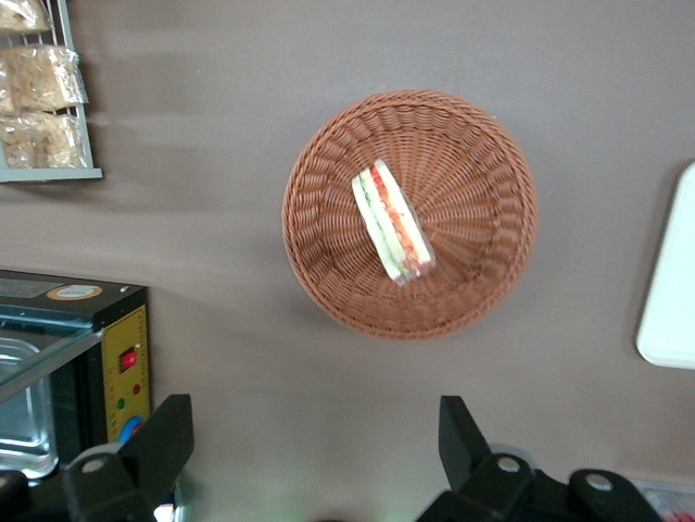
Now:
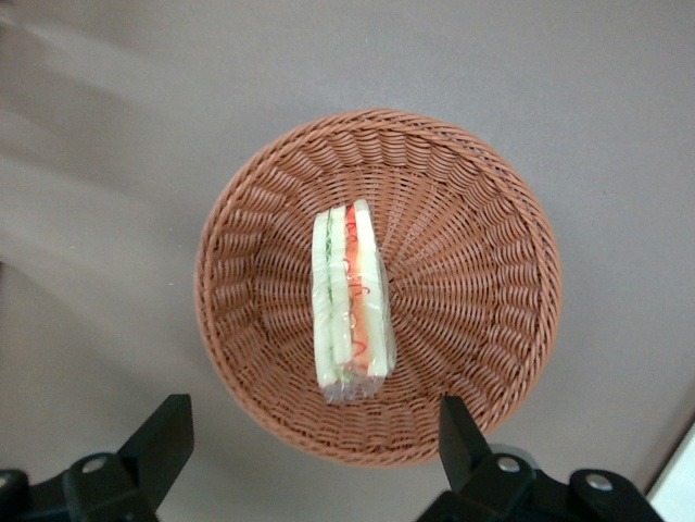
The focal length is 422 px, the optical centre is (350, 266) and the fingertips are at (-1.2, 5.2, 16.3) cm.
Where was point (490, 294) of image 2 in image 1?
[487, 195]
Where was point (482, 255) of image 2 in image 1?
[473, 170]
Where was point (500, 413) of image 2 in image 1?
[516, 272]
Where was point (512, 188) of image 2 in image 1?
[475, 118]
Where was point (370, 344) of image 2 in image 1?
[415, 246]
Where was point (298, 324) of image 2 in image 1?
[361, 260]
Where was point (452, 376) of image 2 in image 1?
[479, 262]
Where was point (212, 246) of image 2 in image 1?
[291, 223]
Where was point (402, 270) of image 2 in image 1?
[421, 198]
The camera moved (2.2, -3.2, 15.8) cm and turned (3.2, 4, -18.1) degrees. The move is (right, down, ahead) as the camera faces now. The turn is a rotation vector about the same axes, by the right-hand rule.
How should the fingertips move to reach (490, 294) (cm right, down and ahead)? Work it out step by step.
Same point in image 1: (487, 195)
Lens distortion: small
Corrected for the turn = (487, 195) rotated by (-3.2, -4, 18.1) degrees = (466, 260)
Parallax in y = 260 − 294 = -34 px
Pixels from centre = 260 − 266 = -6 px
Depth = (focal length × move down − pixels from centre × move ahead) / parallax = (422 × (-3.2) − (-6) × 15.8) / (-34) = (-1350.4 − (-94.8)) / (-34) = -1255.6 / (-34) = 36.9 cm
Right of the camera = (x − centre x) × depth / focal length = (490 − 350) × 36.9 / 422 = 12.2 cm
Down from the camera = (y − centre y) × depth / focal length = (294 − 266) × 36.9 / 422 = 2.4 cm
Offset = (right, down, depth) − fingertips = (12.2, 2.4, 36.9) − (-1.2, 5.2, 16.3) = (13.4, -2.8, 20.6) cm
Is that point where the fingertips would close? no
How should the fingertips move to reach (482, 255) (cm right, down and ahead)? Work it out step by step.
Same point in image 1: (473, 170)
Lens distortion: small
Corrected for the turn = (473, 170) rotated by (-3.2, -4, 18.1) degrees = (460, 233)
Parallax in x = 460 − 482 = -22 px
Pixels from centre = 460 − 350 = 110 px
Depth = (focal length × move right − pixels from centre × move ahead) / parallax = (422 × 2.2 − 110 × 15.8) / (-22) = (928.4 − 1738) / (-22) = -809.6 / (-22) = 36.8 cm
Right of the camera = (x − centre x) × depth / focal length = (482 − 350) × 36.8 / 422 = 11.5 cm
Down from the camera = (y − centre y) × depth / focal length = (255 − 266) × 36.8 / 422 = -1.0 cm
Offset = (right, down, depth) − fingertips = (11.5, -1.0, 36.8) − (-1.2, 5.2, 16.3) = (12.7, -6.2, 20.5) cm
Is that point where the fingertips would close? no
